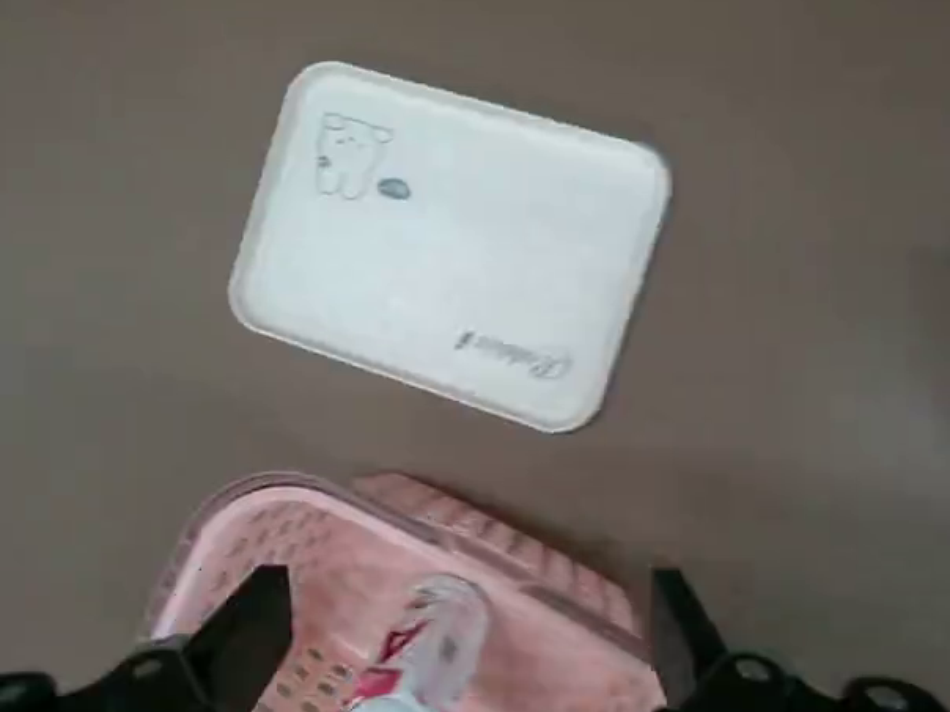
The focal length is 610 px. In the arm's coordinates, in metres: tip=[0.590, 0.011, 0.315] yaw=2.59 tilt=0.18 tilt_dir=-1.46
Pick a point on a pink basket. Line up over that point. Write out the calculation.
Pink basket: at (563, 676)
Spot straight below the gripper: (548, 448)
Gap right in the image ≈ 0.011 m
Gap up in the image ≈ -0.174 m
Image right, in the arm's axes = (cos(yaw), sin(yaw)) = (cos(2.59), sin(2.59)) = (-0.852, 0.524)
Image up, in the arm's axes = (-sin(yaw), cos(yaw)) = (-0.524, -0.852)
Move = gap right * image right + gap up * image up = 0.011 * (-0.852, 0.524) + (-0.174) * (-0.524, -0.852) = (0.082, 0.154) m
Goal = tip + move = (0.590, 0.011) + (0.082, 0.154) = (0.672, 0.165) m
Distance to move = sqrt(0.082^2 + 0.154^2) = 0.174 m
Lined up before the move (within 0.02 m)? 0.174 >= 0.02, so no
